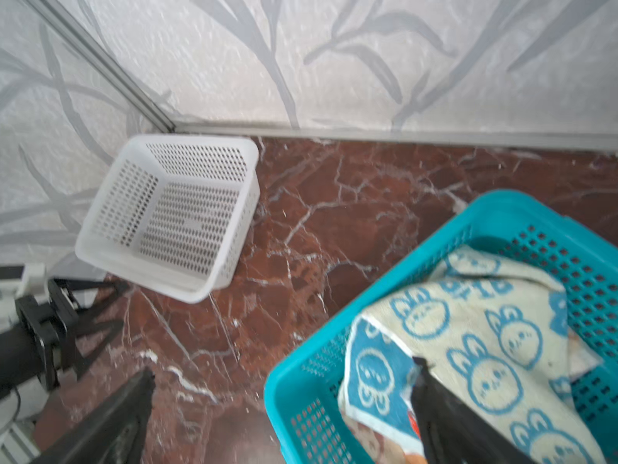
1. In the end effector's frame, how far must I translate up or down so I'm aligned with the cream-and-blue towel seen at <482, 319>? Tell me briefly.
You'd move 10.5 cm down.
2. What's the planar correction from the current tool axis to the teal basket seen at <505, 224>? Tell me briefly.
Shift 25.8 cm right and 3.6 cm down.
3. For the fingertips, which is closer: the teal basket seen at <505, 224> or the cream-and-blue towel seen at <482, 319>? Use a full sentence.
The jaws are nearer to one of the teal basket seen at <505, 224> and the cream-and-blue towel seen at <482, 319>, namely the cream-and-blue towel.
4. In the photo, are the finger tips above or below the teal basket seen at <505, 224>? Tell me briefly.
The finger tips appear below the teal basket seen at <505, 224> in the photo.
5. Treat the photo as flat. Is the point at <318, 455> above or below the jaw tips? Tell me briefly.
In the photo, the point at <318, 455> is below the jaw tips.
